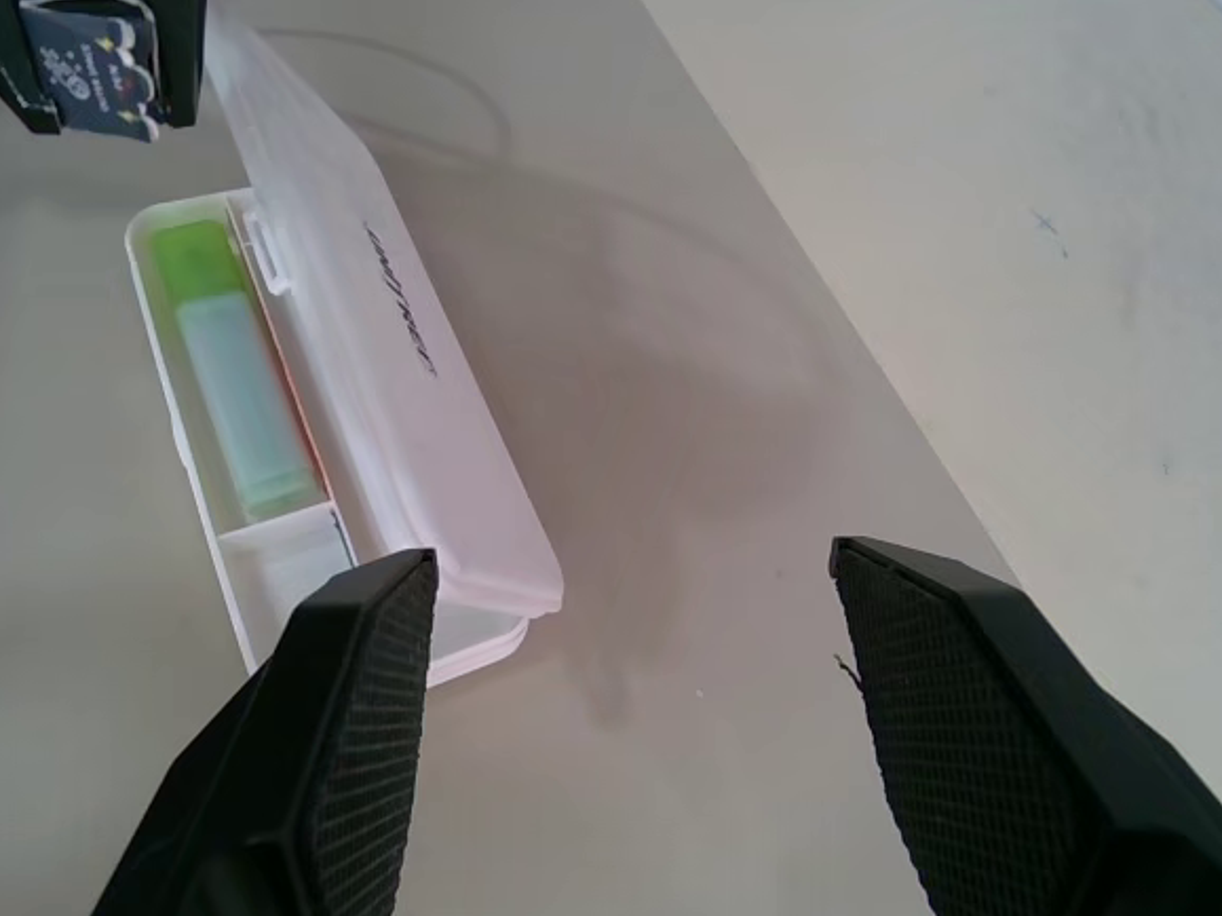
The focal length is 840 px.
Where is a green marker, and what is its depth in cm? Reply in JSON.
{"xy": [243, 391], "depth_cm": 29.2}
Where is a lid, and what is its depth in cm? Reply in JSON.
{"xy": [378, 393], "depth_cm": 20.1}
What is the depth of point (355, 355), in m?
0.204
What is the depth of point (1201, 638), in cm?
32.9
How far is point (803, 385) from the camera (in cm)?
34.9
